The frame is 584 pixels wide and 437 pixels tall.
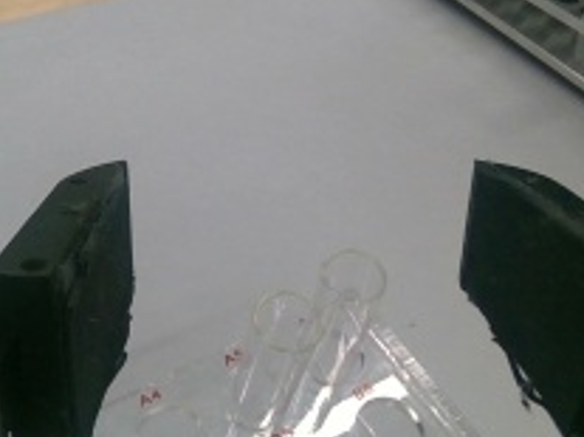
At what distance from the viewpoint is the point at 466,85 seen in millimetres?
382

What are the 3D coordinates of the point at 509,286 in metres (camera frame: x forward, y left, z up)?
(0.097, -0.033, -0.010)

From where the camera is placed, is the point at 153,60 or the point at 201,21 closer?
the point at 153,60

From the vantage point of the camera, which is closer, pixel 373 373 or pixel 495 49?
pixel 373 373

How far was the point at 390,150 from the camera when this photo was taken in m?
0.332

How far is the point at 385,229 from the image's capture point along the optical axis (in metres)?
0.295

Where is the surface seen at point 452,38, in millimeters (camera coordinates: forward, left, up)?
(415, -106, 121)

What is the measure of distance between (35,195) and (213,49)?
0.496 feet

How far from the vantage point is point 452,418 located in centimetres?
23.8

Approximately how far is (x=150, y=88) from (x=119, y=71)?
0.023 metres

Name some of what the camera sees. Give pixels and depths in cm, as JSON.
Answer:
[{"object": "tray", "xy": [444, 435], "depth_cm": 23.3}]

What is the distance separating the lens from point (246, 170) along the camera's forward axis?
1.005 feet

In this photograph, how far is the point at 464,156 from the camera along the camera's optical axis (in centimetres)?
33.8

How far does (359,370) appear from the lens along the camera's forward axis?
0.245 m

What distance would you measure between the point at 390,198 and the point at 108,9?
0.721 feet

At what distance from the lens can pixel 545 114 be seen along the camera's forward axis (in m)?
0.374

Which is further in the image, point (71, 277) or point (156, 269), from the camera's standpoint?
point (156, 269)

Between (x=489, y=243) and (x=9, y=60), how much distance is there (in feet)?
1.041
